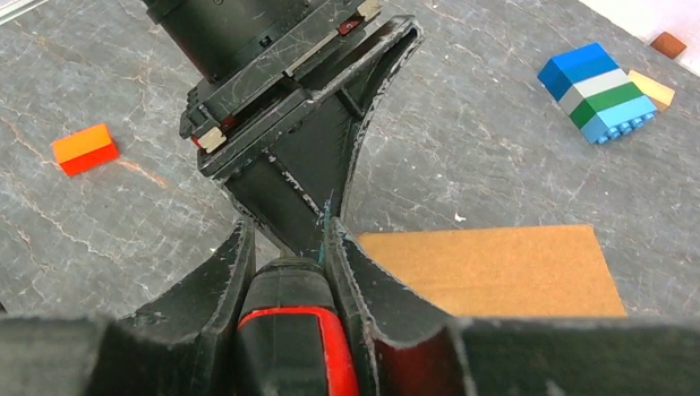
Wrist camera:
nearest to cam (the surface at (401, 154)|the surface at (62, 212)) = the surface at (62, 212)
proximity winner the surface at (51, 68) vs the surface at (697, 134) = the surface at (51, 68)
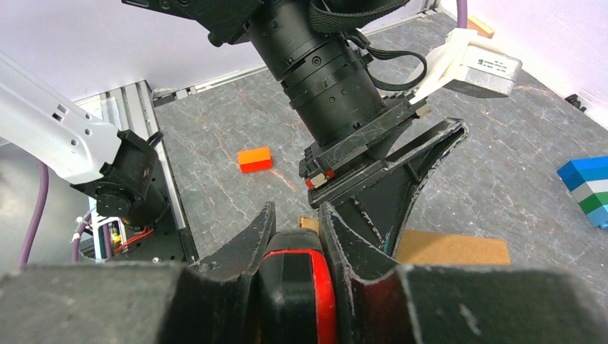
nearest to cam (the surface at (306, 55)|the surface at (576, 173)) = the surface at (306, 55)
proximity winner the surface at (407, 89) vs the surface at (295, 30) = the surface at (295, 30)
